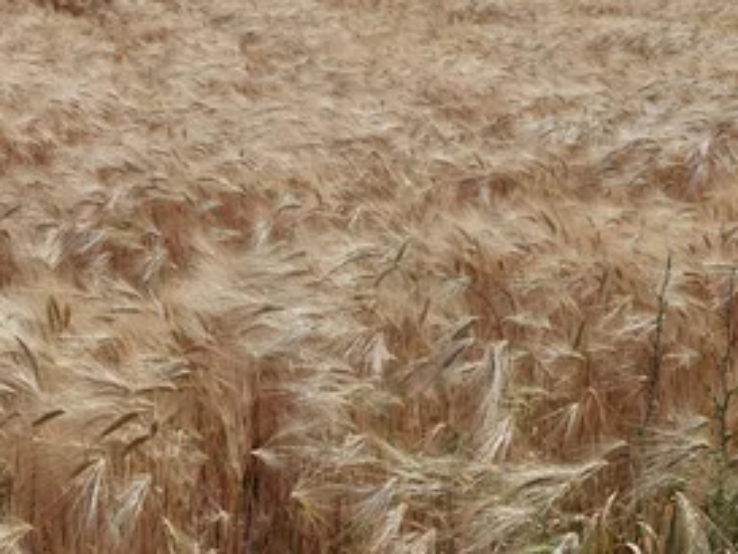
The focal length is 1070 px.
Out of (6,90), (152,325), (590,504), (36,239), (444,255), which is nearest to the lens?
(590,504)

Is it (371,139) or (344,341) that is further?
(371,139)

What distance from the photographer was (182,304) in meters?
3.05

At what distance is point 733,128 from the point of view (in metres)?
5.97

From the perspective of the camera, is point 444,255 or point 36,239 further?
point 36,239

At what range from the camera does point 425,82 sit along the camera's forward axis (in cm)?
857

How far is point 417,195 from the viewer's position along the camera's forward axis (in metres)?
4.56

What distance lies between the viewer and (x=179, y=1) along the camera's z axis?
54.1 ft

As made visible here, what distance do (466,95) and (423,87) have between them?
0.59 m

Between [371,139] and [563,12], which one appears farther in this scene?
[563,12]

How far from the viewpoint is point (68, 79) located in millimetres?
8445

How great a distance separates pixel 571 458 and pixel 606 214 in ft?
5.60

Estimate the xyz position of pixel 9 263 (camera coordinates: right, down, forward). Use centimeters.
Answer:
(-132, -6, 406)

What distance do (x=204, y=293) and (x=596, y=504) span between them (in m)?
1.28

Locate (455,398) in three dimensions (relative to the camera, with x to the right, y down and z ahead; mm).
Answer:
(210, 287, 2615)

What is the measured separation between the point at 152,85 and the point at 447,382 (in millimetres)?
6526

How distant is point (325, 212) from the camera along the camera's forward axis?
4331 millimetres

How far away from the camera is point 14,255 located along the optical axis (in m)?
3.98

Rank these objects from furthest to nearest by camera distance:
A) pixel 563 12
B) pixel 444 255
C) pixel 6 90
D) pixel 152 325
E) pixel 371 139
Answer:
pixel 563 12
pixel 6 90
pixel 371 139
pixel 444 255
pixel 152 325

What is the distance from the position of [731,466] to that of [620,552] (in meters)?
0.31

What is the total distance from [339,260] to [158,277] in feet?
2.40

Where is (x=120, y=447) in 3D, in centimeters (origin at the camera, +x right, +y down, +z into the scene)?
(-53, 36, 241)

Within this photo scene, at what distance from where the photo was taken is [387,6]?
1738 cm
